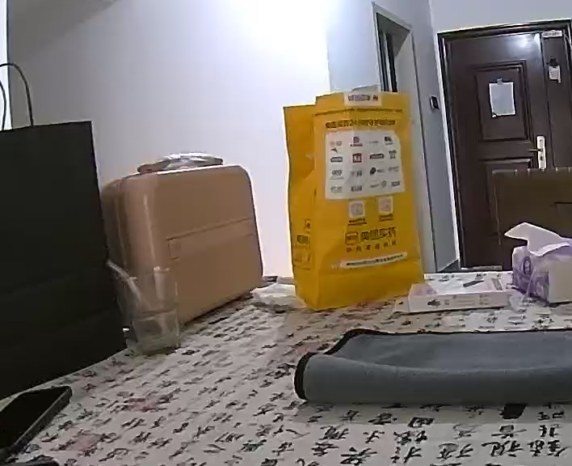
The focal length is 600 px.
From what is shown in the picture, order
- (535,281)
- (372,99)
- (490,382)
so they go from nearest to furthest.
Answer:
1. (490,382)
2. (535,281)
3. (372,99)

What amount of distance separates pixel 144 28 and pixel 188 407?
369.0cm

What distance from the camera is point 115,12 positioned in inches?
153.25

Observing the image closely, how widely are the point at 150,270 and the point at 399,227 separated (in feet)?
1.19

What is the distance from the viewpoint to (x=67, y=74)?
413.7 centimetres

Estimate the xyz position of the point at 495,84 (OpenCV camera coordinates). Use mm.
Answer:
(1752, -1353, 4933)

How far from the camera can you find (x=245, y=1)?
11.264ft

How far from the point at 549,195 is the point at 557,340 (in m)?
1.03

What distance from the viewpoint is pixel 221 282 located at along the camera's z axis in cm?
99.5

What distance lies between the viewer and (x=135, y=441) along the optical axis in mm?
487

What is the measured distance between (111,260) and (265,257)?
8.916 feet

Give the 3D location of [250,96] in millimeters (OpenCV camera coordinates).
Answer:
(-227, -797, 3459)

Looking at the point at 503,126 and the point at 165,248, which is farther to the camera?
the point at 503,126

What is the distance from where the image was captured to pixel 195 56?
3.61 metres

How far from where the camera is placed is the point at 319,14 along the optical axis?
323.6 centimetres

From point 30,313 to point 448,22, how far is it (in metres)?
5.03

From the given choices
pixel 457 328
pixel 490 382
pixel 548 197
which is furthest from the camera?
pixel 548 197

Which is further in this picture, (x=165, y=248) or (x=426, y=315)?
(x=165, y=248)

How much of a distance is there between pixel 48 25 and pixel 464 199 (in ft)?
12.35

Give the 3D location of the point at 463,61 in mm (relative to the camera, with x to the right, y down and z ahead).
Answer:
(1491, -1567, 5048)

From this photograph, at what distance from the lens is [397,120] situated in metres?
0.88

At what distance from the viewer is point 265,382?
58.7cm
